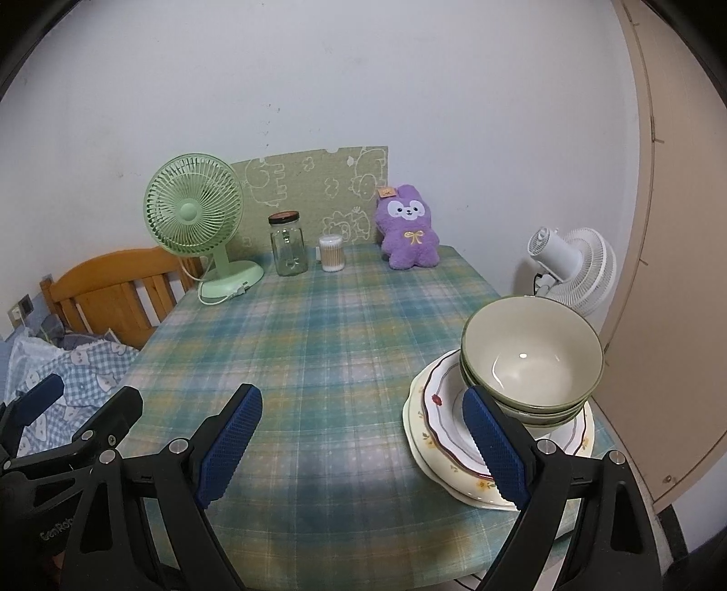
Given the cotton swab tub at x=331, y=254 and the green desk fan at x=196, y=218, return the one farther from the camera.

The cotton swab tub

How far away from the viewer does the white fan at x=572, y=268 sit?

Roughly 60.3 centimeters

The cotton swab tub at x=331, y=254 to the green desk fan at x=196, y=218, how far?

Roughly 30.5 centimeters

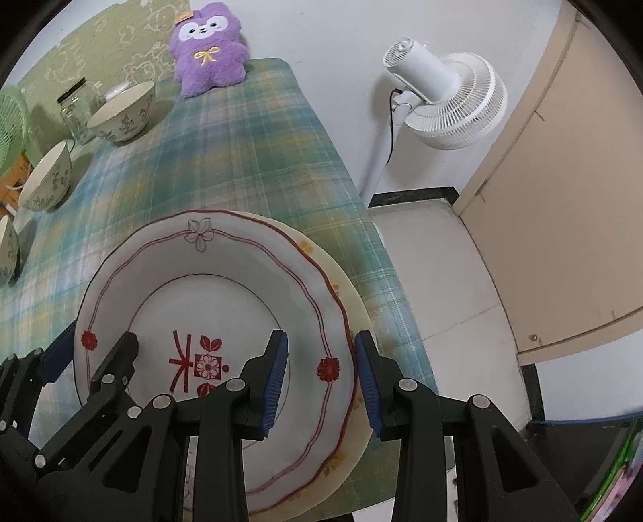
Given the point at x=164, y=204 and the white floor fan at x=446, y=100, return the one farther from the camera.

The white floor fan at x=446, y=100

How far away from the viewer does the point at x=413, y=186 sit?

Roughly 104.8 centimeters

The white floor fan at x=446, y=100 to the point at x=283, y=285, how far?

Roughly 53.3 centimeters

